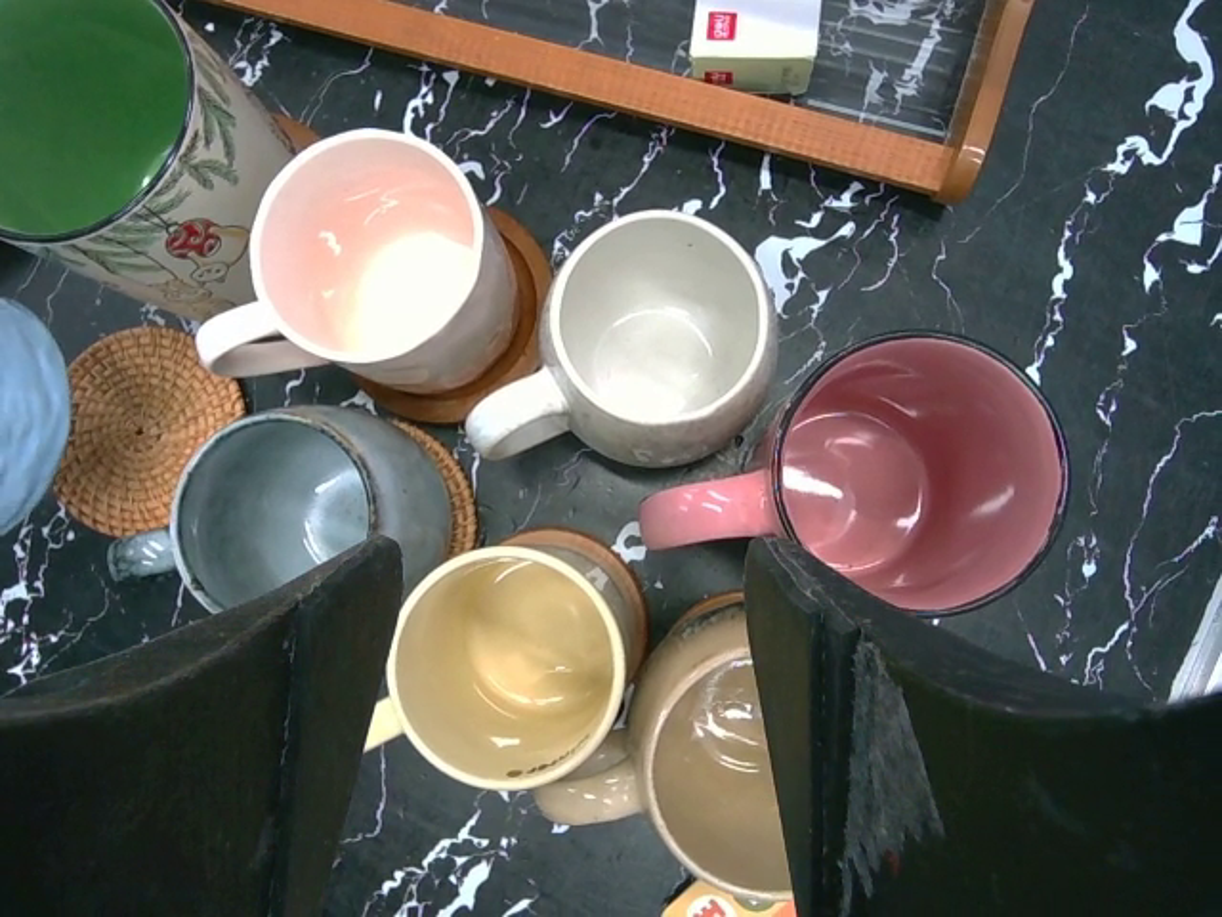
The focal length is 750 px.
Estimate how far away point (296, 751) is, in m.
0.10
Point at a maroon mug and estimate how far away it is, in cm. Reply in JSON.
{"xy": [913, 467], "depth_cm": 32.9}
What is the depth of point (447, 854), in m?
0.35
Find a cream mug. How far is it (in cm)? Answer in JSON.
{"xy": [379, 258], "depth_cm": 32.1}
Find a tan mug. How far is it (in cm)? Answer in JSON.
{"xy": [520, 639], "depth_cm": 34.4}
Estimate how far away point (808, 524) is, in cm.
33.7
